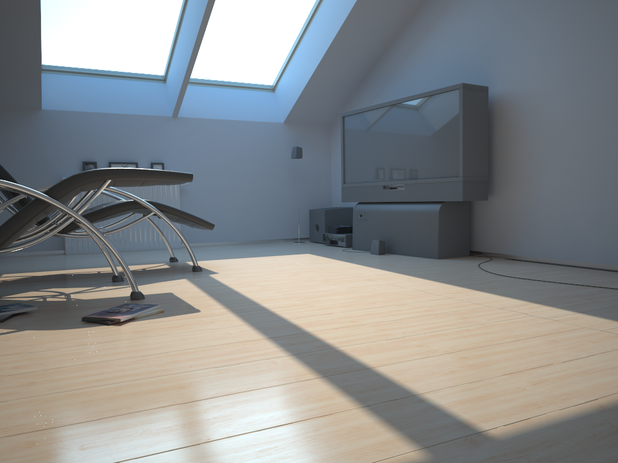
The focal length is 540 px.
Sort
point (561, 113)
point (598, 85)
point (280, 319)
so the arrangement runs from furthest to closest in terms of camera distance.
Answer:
point (561, 113)
point (598, 85)
point (280, 319)

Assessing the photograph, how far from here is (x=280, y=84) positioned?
674cm

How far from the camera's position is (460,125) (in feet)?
14.2

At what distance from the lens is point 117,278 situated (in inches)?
140

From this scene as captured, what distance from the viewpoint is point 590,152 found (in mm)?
3781

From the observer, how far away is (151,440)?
3.83 ft

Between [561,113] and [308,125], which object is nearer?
[561,113]

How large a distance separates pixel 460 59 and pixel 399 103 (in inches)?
26.3

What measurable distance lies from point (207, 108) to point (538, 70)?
12.2 feet

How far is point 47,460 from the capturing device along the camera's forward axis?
3.56 feet

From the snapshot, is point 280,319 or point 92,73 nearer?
point 280,319

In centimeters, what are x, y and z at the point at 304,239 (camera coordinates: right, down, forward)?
(-6, 10, 693)

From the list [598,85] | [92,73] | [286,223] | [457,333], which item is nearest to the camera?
[457,333]

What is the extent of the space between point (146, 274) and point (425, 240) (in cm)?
235

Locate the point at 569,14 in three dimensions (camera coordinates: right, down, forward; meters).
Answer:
(1.89, -1.58, 3.88)

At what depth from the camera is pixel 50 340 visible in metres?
2.04

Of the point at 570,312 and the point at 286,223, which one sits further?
the point at 286,223

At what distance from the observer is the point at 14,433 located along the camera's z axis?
1.22 m

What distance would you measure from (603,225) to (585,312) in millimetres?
1620

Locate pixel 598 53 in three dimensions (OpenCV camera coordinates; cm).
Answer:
(200, -123, 369)

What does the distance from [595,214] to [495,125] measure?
119 cm

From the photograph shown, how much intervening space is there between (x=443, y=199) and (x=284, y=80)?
119 inches

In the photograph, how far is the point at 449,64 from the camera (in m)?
5.00
